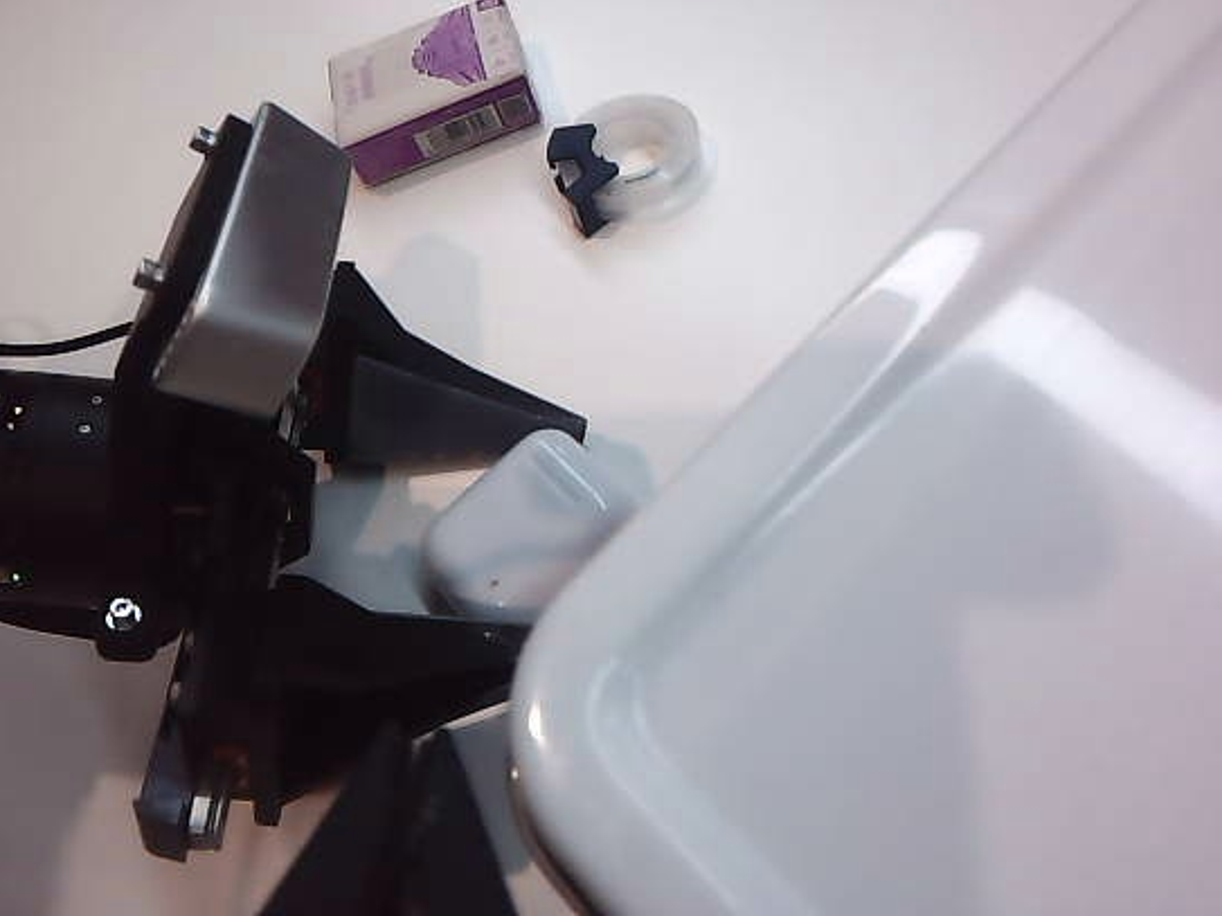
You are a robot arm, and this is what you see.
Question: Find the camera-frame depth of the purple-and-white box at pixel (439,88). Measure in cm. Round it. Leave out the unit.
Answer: 37

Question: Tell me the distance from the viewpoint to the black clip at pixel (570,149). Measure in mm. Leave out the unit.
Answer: 348

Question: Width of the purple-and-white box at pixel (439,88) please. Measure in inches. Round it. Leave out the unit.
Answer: 3

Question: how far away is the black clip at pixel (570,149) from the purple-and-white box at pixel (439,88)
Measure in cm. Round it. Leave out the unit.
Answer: 6

